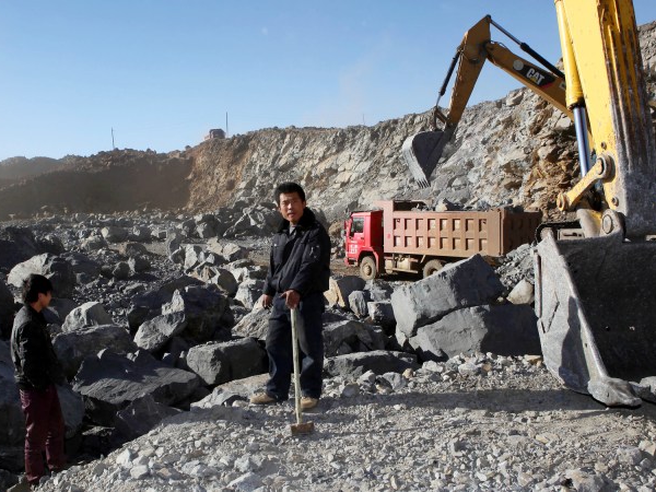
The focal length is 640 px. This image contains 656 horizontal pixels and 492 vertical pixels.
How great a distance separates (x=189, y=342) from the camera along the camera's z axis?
8.00 metres

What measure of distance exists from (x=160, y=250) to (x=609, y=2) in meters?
20.1

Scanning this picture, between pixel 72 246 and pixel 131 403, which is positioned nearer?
pixel 131 403

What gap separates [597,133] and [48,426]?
4562mm

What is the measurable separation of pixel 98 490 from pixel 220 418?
1.07 metres

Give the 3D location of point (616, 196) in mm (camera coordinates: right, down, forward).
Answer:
(2057, -355, 4482)

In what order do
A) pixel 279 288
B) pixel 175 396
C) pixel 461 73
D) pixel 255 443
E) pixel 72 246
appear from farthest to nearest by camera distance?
1. pixel 72 246
2. pixel 461 73
3. pixel 175 396
4. pixel 279 288
5. pixel 255 443

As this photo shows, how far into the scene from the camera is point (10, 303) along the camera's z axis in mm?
10023

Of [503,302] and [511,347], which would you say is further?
[503,302]

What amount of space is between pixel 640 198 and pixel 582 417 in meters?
1.56

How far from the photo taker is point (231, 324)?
8728 millimetres

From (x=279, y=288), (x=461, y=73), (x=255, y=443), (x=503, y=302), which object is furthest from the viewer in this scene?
(x=461, y=73)

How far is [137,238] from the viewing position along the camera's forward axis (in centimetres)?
2542

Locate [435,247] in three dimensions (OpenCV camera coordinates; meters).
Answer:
(2.28, 0.04, 13.41)

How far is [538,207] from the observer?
18.9m

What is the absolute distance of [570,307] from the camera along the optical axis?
153 inches

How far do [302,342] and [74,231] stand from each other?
26.3m

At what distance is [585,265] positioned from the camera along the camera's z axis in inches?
173

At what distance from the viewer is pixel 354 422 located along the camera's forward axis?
4.30m

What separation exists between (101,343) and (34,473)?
279cm

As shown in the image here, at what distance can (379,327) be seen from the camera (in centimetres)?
821

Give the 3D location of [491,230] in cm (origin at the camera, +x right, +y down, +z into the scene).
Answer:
(325, -31, 1257)

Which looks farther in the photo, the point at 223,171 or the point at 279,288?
the point at 223,171
